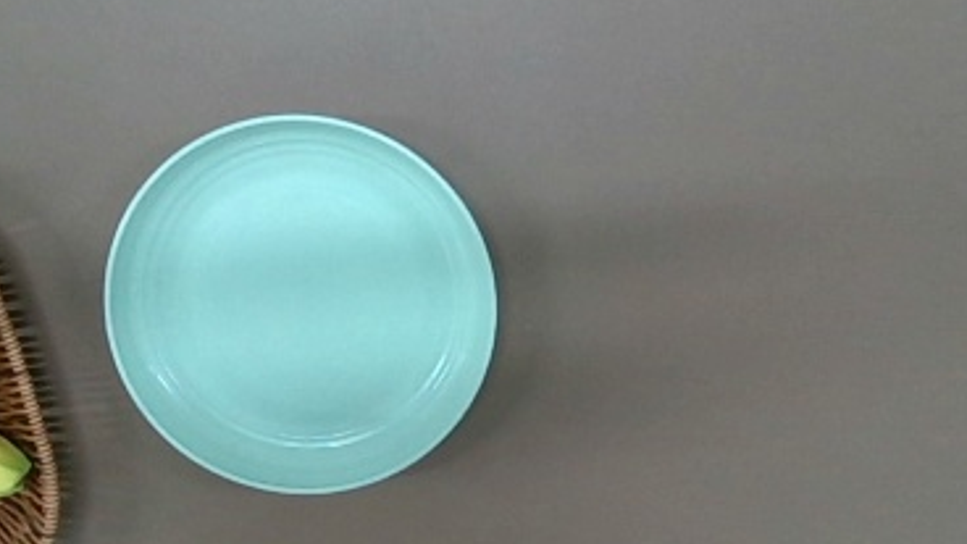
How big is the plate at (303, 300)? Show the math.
Actual size ≈ 19.8 cm
Opposite edges: (106, 304), (497, 304)
Size in the image = 497 − 106 = 391 px
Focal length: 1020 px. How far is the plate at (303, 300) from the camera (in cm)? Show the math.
Depth = focal length × actual size ÷ size in the image = 1020 × 19.8 ÷ 391 = 51.7 cm
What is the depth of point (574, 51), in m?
0.51
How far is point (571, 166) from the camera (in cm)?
52.3
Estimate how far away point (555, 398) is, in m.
0.55
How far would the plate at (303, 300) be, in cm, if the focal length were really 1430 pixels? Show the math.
Depth = focal length × actual size ÷ size in the image = 1430 × 19.8 ÷ 391 = 72.4 cm
